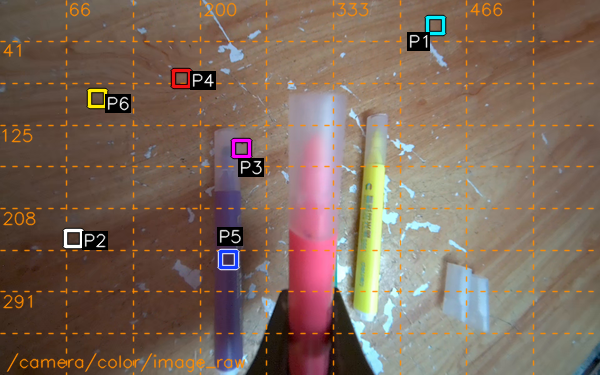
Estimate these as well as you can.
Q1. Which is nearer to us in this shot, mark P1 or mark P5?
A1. Mark P5

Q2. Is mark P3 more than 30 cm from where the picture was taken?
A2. No

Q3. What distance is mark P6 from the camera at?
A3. Roughly 12.7 cm

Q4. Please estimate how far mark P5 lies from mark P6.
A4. Roughly 12.1 cm

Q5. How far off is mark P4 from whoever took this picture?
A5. Roughly 13.9 cm

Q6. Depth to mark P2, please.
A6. Roughly 11.8 cm

